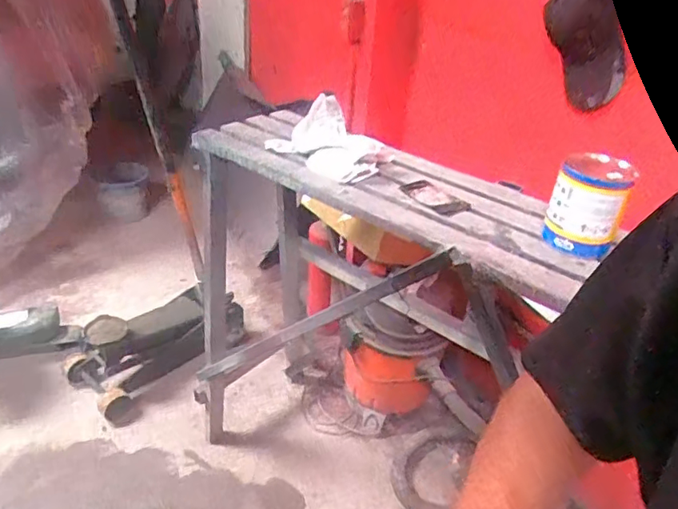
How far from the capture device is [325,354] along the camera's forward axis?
187.8cm

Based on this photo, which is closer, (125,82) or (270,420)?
(270,420)

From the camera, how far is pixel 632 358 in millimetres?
311

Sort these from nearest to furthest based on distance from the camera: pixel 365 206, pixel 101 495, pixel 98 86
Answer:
1. pixel 365 206
2. pixel 101 495
3. pixel 98 86

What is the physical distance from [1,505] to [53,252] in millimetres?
1058

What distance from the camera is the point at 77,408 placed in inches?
66.49

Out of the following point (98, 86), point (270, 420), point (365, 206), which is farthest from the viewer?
point (98, 86)

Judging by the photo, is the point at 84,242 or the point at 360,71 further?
the point at 84,242

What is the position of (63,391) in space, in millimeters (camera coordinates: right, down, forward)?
(-862, 429, 1701)

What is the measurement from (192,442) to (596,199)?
125.8 centimetres

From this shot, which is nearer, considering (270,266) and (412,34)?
(412,34)

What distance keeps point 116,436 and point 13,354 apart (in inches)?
18.23

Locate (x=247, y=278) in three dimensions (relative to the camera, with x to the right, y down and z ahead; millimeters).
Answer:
(-384, 102, 2281)

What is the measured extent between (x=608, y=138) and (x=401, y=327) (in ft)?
3.195

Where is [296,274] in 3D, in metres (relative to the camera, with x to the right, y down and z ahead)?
(-0.136, 0.065, 1.725)

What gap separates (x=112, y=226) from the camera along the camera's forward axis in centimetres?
227.6

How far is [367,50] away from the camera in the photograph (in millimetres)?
1879

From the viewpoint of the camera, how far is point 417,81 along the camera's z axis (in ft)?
6.149

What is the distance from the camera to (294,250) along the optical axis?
162.7 centimetres

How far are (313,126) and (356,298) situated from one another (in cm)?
37.4

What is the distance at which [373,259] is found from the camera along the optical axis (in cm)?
151.3

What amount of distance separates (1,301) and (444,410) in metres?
1.671

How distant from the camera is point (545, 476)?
0.391 metres
